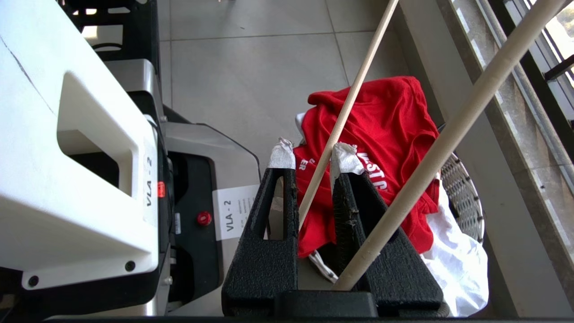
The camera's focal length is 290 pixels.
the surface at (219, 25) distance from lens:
1101 millimeters
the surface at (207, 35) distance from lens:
1080 millimeters
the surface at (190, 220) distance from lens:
587 millimeters
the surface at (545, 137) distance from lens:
691 millimeters
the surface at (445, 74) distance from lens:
908 millimeters
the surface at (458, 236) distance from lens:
504 millimeters
